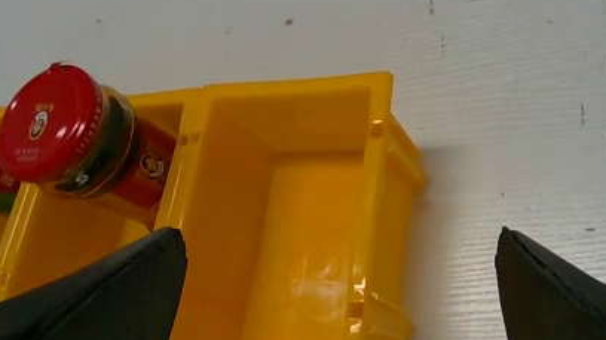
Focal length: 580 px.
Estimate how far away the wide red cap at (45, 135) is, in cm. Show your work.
Real size ≈ 6.3 cm
Edge pixels: (28, 180), (73, 65)
Size in pixels = √((73 − 28)² + (180 − 65)²) = 123 px
Depth = focal length × real size / size in pixels = 580 × 6.3 / 123 = 29.7 cm
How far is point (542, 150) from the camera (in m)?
0.34
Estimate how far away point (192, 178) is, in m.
0.33
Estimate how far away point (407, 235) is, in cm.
34.3
